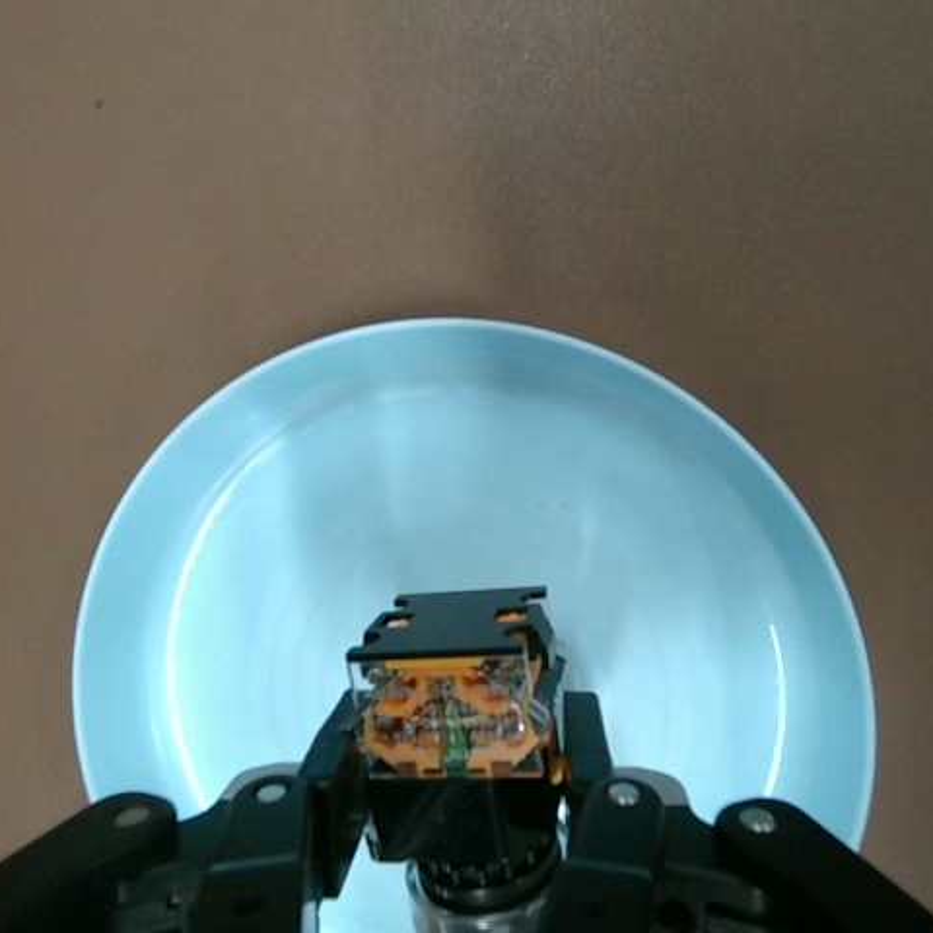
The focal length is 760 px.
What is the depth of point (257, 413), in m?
0.175
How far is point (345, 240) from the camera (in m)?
0.183
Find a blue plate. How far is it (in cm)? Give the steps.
Pixel: (385, 461)
Endpoints: (97, 556), (846, 590)
Apparent size = √((846 − 97)² + (590 − 556)²) = 750 px
Actual size ≈ 17.0 cm
Distance = focal length × actual size / apparent size = 760 × 17.0 / 750 = 17.2 cm
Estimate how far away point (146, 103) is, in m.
0.186
